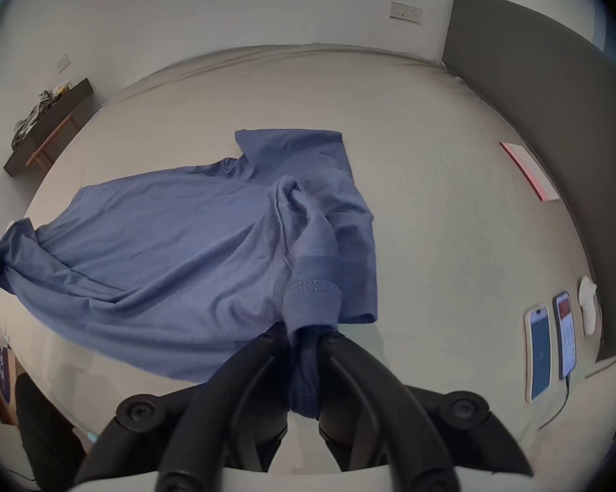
Query: how far away is the spot at pixel column 259, row 379 from the camera in this shot
Measure in cm. A rough figure will do.
Result: 7
Query: Can you tell how far the spot at pixel column 214, row 110 is from the camera, in cm? A rough figure will do.
Result: 43
Query: If you stretched a string from the spot at pixel column 315, row 128 straight to the spot at pixel column 405, row 199, how long would it be, in cm? A rough figure will do.
Result: 22
Query: What's the depth to the spot at pixel column 253, row 173, in cm? A rough figure will do.
Result: 30
